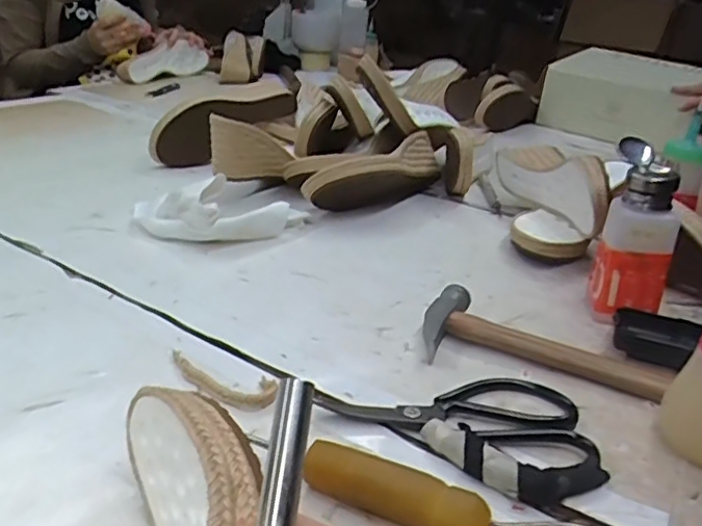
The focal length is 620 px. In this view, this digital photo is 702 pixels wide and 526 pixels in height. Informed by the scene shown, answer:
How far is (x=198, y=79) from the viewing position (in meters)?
1.367

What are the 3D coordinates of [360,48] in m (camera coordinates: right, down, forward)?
(0.021, -0.474, 1.368)

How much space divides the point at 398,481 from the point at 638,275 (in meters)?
0.312

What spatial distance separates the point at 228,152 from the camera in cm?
71.2

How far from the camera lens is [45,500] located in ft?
1.116

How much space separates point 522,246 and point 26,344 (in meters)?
0.473

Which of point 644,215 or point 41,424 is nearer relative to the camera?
point 41,424

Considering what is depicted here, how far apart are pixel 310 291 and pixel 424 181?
0.306 meters

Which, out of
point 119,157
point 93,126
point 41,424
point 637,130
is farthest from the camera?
point 637,130

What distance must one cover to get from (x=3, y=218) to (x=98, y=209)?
0.314 feet

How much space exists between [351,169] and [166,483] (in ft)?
1.449

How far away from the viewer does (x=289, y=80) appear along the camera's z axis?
1.392 m

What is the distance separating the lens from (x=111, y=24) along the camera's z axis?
126.9cm

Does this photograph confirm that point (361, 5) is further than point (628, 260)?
Yes

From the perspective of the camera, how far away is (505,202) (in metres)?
0.823

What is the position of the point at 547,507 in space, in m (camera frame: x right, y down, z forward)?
(0.117, 0.145, 0.368)

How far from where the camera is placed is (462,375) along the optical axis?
483mm

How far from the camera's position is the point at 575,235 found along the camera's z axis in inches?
26.81

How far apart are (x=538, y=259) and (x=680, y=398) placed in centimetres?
25.8

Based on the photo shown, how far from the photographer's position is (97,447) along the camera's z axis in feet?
1.234

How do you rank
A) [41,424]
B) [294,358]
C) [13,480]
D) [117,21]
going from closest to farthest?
1. [13,480]
2. [41,424]
3. [294,358]
4. [117,21]

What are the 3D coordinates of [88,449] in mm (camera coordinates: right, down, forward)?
(-158, 113, 375)

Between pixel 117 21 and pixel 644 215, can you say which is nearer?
pixel 644 215
